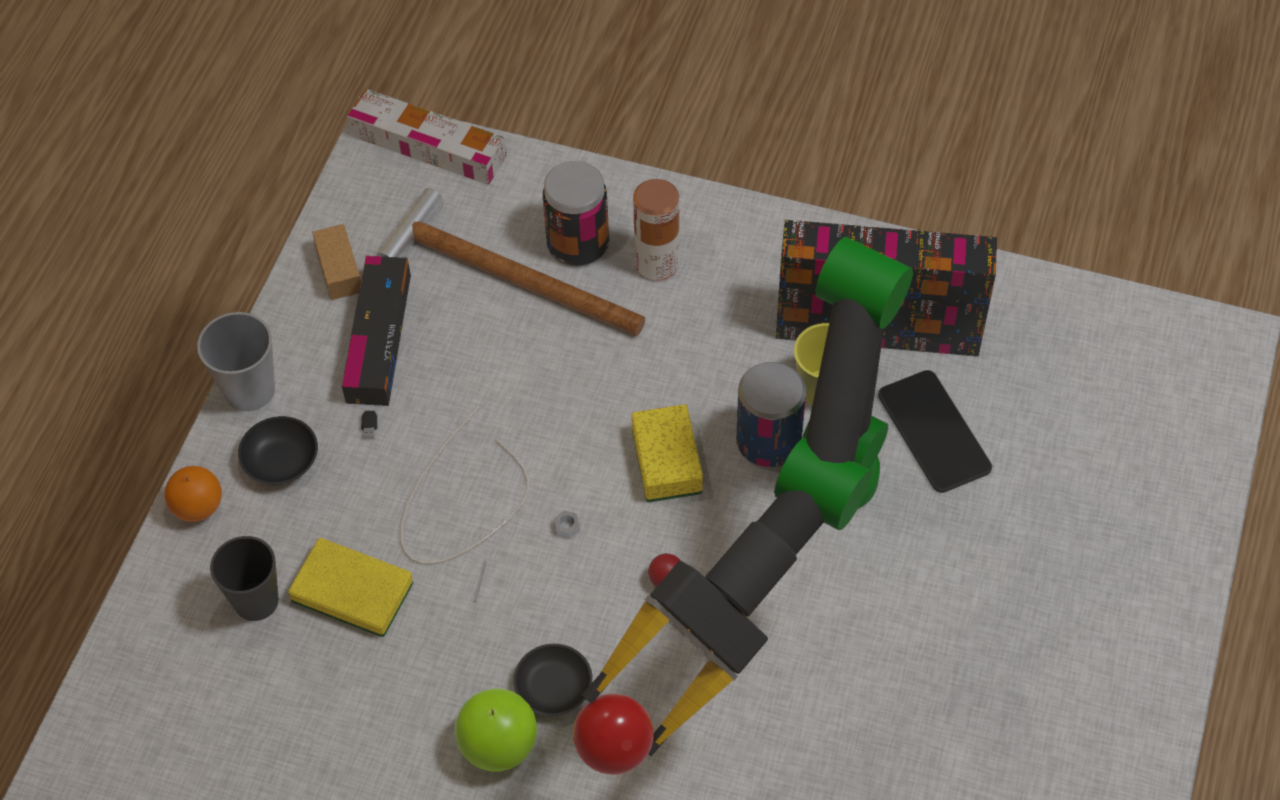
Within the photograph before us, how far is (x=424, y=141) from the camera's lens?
101.62 inches

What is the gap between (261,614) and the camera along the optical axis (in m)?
2.264

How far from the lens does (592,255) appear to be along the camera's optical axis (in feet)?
8.229

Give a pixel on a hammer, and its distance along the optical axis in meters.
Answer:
(501, 265), 2.497 meters

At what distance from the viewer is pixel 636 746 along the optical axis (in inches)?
77.36

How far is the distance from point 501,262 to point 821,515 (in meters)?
0.647

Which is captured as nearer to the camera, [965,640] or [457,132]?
[965,640]

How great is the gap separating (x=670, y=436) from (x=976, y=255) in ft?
1.283

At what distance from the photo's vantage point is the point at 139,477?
3.260 meters

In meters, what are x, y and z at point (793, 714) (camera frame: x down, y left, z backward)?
(0.328, -0.160, -2.208)

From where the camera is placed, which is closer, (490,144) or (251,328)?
(251,328)

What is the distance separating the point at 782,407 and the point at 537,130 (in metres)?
1.455

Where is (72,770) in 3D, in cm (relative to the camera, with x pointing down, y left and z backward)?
(38.3, 58.7, -218.8)

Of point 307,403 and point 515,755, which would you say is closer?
point 515,755

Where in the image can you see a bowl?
[277, 450]

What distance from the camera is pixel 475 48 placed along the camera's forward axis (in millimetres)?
3722

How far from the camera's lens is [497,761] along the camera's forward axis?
2.131 m

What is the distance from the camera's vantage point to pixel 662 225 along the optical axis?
2417 millimetres

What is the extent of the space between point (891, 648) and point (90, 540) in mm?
1457
